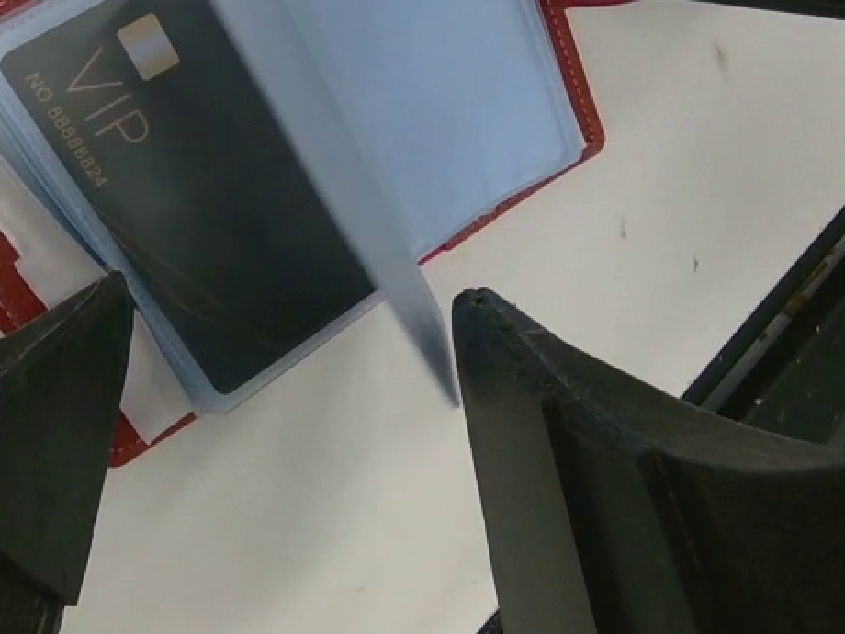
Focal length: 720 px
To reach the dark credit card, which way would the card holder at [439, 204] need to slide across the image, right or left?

Left.

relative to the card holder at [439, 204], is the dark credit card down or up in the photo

Up.

